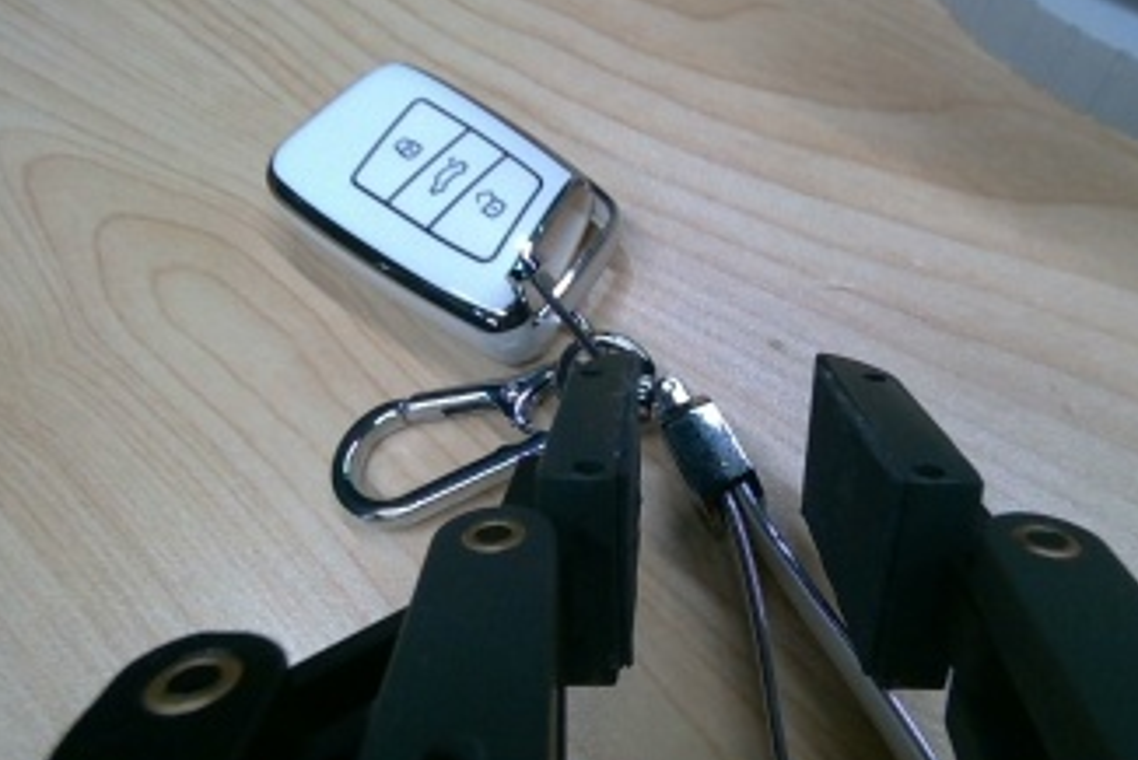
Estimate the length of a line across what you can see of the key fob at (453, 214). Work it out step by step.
True span ≈ 5.7 cm
Edge pixels: (310, 119), (578, 298)
Span in the image = √((578 - 310)² + (298 - 119)²) = 322 px
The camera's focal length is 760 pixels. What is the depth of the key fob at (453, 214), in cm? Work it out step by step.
Distance from the camera = focal length · true span / span in the image = 760 · 5.7 / 322 = 13.5 cm
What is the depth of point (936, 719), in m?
0.096
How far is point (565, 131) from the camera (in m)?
0.157
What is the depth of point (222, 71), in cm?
17.6
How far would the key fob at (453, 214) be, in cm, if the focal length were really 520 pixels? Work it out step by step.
Distance from the camera = focal length · true span / span in the image = 520 · 5.7 / 322 = 9.2 cm
